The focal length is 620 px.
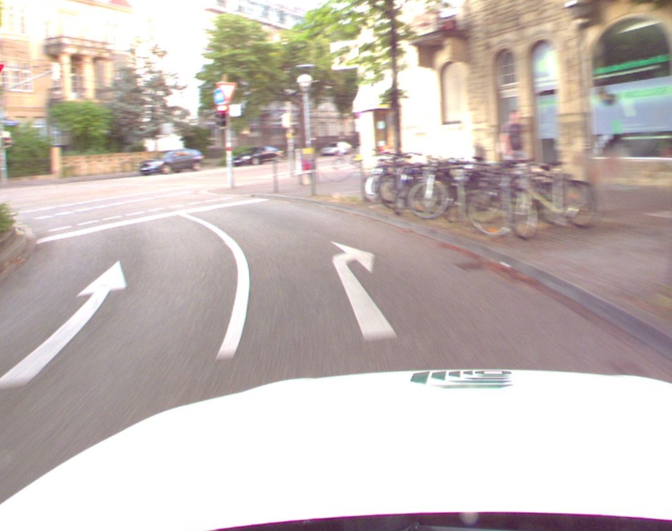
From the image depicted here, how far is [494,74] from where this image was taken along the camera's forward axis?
17047 millimetres

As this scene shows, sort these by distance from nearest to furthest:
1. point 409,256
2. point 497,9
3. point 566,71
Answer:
point 409,256, point 566,71, point 497,9

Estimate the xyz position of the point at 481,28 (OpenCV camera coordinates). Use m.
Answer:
(4.32, -6.84, 17.13)

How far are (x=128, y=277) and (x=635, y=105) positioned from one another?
10.2 meters

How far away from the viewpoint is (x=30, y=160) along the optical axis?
42.7 meters

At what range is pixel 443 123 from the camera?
1981cm

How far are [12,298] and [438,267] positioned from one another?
4.99m

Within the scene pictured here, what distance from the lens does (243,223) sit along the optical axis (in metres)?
12.8

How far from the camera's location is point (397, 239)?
9.83 m

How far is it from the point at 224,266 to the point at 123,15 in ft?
176

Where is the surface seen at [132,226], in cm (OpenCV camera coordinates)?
(-404, -88, 1391)

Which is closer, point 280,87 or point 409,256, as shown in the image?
point 409,256

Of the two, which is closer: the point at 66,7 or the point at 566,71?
the point at 566,71

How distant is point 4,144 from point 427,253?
117 ft

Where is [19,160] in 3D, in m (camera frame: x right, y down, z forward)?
(-19.09, -6.73, 42.28)

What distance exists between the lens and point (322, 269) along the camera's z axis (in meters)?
7.82

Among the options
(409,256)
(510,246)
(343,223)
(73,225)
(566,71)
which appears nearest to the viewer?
(510,246)

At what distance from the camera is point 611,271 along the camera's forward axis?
5.90 metres

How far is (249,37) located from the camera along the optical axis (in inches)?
2048

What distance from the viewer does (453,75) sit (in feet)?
62.4

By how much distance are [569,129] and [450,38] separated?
531 centimetres

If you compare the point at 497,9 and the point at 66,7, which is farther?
the point at 66,7

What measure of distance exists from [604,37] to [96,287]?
1175 centimetres
